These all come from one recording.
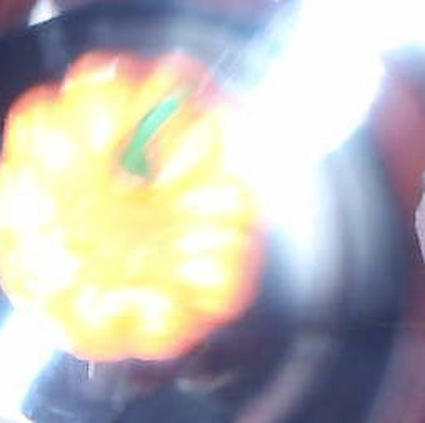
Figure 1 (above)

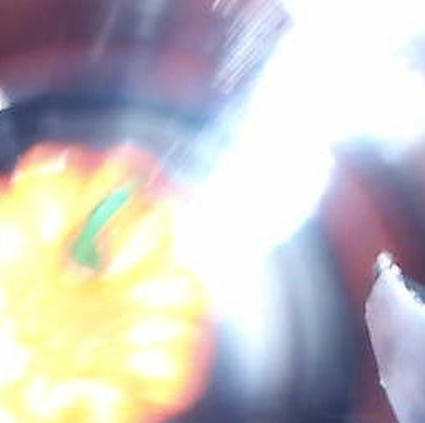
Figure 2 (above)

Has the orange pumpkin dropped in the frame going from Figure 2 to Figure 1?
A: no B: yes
A: no
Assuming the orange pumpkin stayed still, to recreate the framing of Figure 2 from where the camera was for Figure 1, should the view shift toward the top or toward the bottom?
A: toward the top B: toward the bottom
A: toward the top
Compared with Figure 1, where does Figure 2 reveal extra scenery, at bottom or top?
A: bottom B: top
B: top
